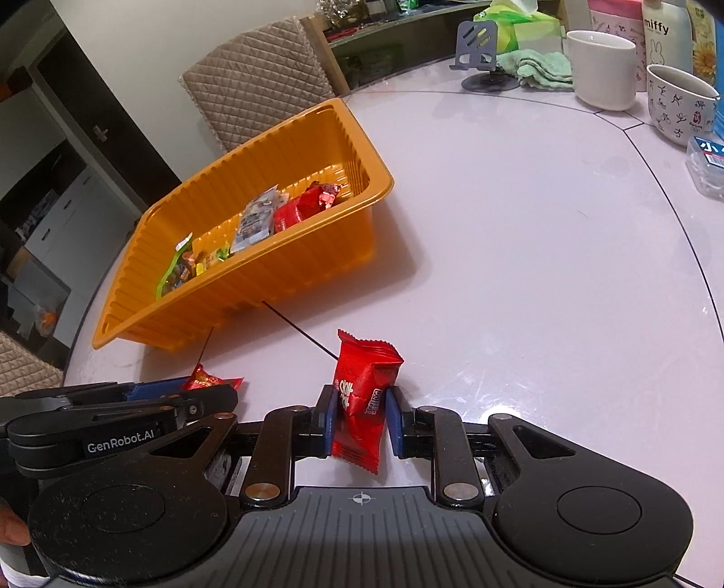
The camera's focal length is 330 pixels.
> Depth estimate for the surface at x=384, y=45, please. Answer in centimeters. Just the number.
103.8
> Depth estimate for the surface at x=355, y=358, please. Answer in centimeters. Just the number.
14.8
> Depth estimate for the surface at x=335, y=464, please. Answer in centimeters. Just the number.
17.4
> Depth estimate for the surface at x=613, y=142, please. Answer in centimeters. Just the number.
22.7
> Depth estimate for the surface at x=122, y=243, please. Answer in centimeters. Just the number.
231.3
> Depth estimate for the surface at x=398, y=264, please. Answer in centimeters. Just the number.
23.7
